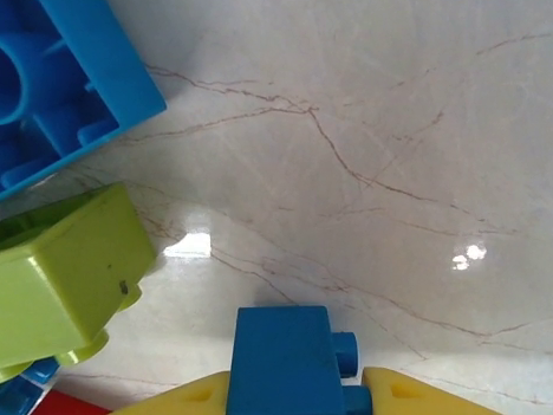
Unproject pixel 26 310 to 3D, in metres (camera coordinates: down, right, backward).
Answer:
(0.016, -0.039, -0.073)

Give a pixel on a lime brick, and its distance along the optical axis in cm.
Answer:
(27, 290), 7.2 cm

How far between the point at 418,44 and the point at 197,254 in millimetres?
60

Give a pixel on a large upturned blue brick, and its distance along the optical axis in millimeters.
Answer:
[4,77], 73 millimeters

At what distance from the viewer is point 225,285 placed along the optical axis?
0.337 ft

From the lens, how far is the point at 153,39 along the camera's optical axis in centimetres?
8.6

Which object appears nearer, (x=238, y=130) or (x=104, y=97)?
(x=104, y=97)

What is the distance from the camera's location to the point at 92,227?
8.4 cm

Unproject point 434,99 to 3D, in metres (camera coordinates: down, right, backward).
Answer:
(-0.019, 0.029, -0.084)

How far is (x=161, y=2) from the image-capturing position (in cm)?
8.4

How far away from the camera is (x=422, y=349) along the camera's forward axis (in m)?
0.102

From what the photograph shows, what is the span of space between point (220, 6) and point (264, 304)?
6.1cm

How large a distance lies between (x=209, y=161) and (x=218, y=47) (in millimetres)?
21

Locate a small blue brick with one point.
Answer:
[287,371]

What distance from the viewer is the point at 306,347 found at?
8.4cm

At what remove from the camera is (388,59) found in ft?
0.270

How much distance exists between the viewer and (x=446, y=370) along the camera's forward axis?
104 mm

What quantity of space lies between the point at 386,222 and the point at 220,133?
0.038 meters

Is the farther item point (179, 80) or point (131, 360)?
point (131, 360)
